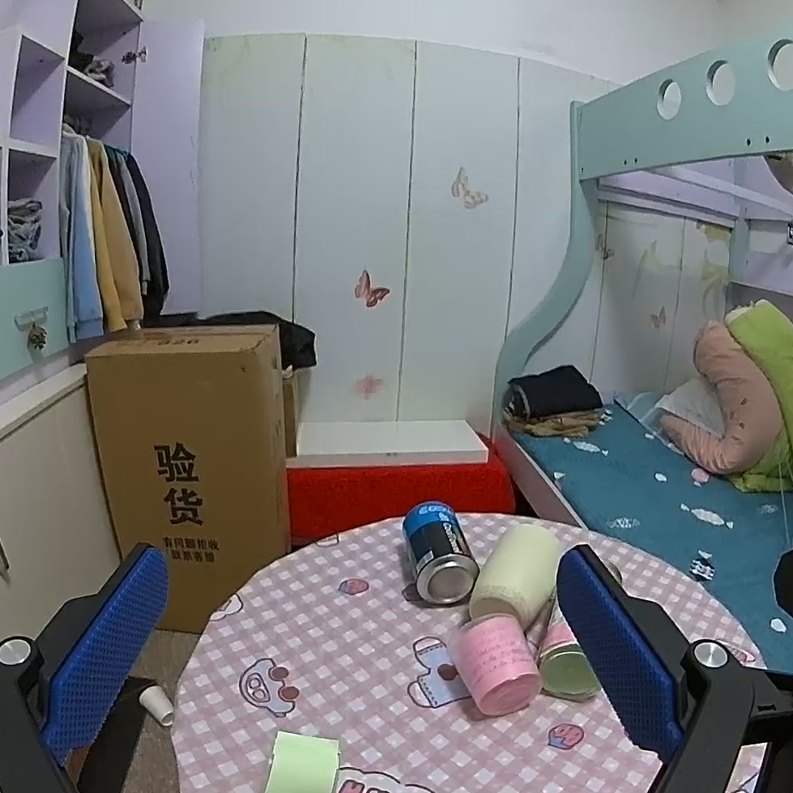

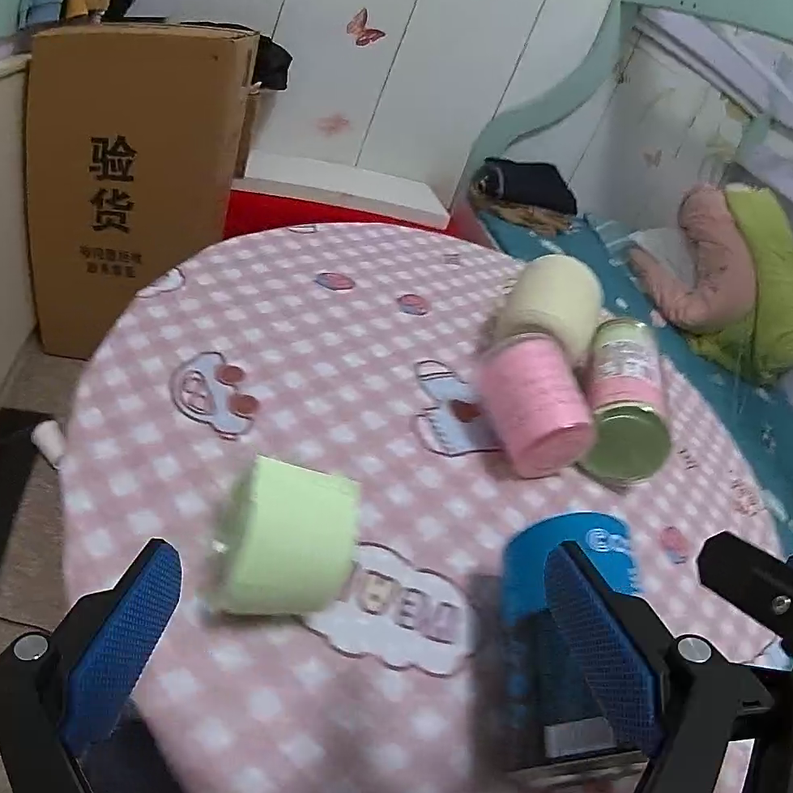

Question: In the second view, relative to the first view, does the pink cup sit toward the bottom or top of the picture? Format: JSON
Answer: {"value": "top"}

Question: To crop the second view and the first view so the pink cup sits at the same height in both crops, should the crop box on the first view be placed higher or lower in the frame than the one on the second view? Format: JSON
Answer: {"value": "lower"}

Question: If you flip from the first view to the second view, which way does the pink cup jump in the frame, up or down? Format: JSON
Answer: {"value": "up"}

